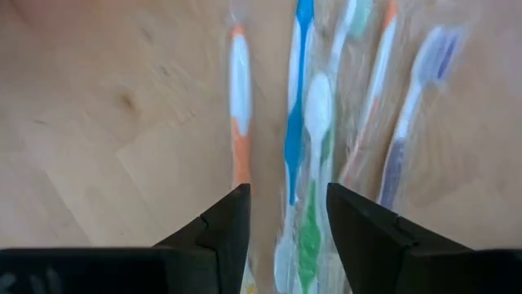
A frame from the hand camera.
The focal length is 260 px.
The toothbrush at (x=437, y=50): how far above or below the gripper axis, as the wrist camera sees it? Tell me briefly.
Approximately 5.6 centimetres up.
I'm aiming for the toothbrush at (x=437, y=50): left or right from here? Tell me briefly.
Right for the toothbrush at (x=437, y=50).
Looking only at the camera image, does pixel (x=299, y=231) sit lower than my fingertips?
Yes.
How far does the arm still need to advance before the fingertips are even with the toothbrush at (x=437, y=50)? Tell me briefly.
5.8 centimetres along the approach axis.
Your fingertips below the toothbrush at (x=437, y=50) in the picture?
Yes.
